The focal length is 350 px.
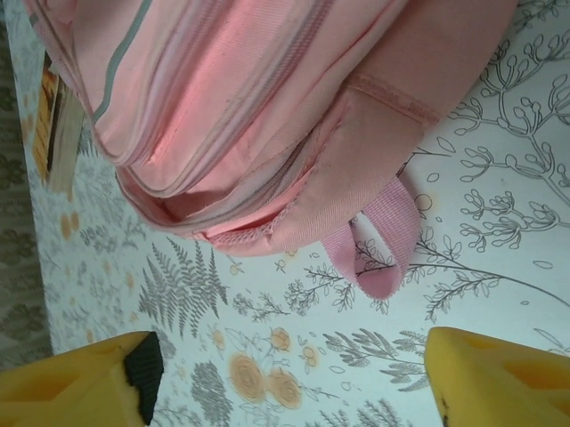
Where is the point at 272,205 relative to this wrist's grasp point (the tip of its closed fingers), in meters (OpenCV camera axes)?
(-0.008, -0.039, 0.078)

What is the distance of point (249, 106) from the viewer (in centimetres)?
16.1

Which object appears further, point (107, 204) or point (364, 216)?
point (107, 204)

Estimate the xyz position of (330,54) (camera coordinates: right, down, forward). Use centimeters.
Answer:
(1.7, -6.2, 13.6)

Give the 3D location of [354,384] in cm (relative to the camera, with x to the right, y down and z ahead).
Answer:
(4.2, 10.9, 21.9)

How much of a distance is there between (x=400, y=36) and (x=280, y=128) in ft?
0.195

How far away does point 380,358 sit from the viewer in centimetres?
20.6

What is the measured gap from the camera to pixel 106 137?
0.242 meters

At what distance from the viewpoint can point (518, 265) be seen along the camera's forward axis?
6.21 inches

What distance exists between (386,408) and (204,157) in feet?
0.599

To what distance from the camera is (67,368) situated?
0.071 meters

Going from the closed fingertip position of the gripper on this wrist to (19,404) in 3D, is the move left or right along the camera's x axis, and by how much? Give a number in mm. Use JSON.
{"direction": "left", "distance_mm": 48}

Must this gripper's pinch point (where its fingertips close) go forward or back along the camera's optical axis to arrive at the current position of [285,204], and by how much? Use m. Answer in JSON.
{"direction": "forward", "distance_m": 0.076}

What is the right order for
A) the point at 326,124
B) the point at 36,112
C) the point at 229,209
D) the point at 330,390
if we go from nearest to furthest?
the point at 326,124
the point at 229,209
the point at 330,390
the point at 36,112

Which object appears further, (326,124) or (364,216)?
(364,216)

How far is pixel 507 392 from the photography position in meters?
0.060

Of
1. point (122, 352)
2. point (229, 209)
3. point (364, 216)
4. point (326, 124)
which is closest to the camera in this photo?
point (122, 352)

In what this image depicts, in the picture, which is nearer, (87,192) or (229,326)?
(229,326)

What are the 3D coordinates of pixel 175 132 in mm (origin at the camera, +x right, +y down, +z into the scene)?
(-66, -47, 203)

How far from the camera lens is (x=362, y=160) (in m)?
0.149

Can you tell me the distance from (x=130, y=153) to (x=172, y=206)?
44 millimetres

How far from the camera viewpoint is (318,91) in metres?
0.143

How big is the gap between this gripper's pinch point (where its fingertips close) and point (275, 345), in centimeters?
17.8

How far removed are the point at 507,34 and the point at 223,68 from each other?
0.420 feet

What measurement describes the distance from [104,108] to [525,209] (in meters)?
0.256

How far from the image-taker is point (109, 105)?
0.758ft

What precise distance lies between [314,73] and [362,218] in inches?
3.70
